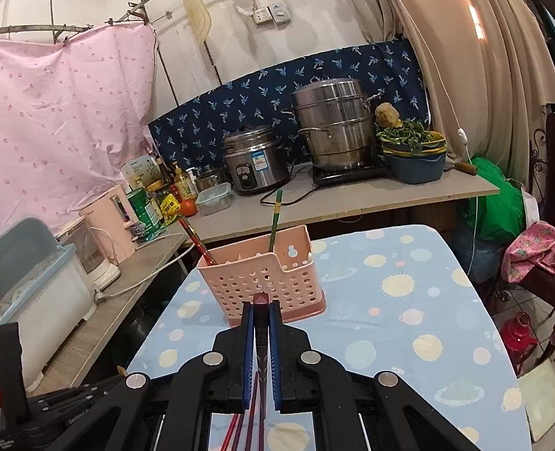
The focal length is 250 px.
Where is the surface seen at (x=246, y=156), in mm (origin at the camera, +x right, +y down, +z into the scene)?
(-118, -270, 944)

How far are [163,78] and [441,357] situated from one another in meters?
1.641

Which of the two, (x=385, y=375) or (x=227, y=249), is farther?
(x=227, y=249)

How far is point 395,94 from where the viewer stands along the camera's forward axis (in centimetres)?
92.3

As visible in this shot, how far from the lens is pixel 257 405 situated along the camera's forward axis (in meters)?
0.279

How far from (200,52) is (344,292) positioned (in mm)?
1370

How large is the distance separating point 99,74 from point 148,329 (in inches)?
46.37

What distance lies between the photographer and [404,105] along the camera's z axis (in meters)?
0.918

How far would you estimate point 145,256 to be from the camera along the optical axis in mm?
723

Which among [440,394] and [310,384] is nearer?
[310,384]

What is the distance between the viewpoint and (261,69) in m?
1.115

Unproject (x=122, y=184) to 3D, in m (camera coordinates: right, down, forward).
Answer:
(-0.752, -0.218, 1.044)

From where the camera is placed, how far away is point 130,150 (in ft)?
3.627

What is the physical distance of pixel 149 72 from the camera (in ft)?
3.552

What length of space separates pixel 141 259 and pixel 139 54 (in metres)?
1.144

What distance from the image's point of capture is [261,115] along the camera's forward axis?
1130 millimetres

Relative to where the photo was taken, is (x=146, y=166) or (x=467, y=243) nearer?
(x=467, y=243)

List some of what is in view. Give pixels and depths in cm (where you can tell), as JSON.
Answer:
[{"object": "basket", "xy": [261, 271], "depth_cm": 37.5}, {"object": "wooden counter", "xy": [340, 209], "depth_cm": 69.1}, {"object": "pink electric kettle", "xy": [111, 228], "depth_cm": 71.4}, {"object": "chopstick", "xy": [261, 300]}, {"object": "steel rice cooker", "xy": [256, 157], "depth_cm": 94.5}]
